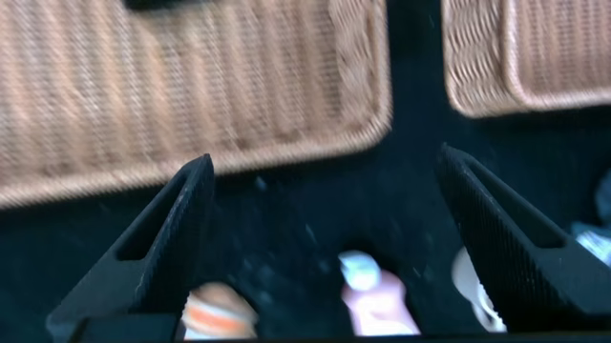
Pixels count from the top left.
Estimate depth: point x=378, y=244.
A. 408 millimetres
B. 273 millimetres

B. 273 millimetres

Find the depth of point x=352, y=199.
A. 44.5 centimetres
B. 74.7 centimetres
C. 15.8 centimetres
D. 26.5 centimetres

D. 26.5 centimetres

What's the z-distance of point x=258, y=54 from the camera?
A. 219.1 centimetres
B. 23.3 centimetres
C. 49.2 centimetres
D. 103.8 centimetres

B. 23.3 centimetres

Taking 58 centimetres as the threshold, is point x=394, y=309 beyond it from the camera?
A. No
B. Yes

A. No

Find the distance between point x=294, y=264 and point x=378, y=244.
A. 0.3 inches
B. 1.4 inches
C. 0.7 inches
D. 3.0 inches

D. 3.0 inches

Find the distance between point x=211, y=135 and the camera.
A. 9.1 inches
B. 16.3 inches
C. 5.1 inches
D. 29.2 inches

A. 9.1 inches

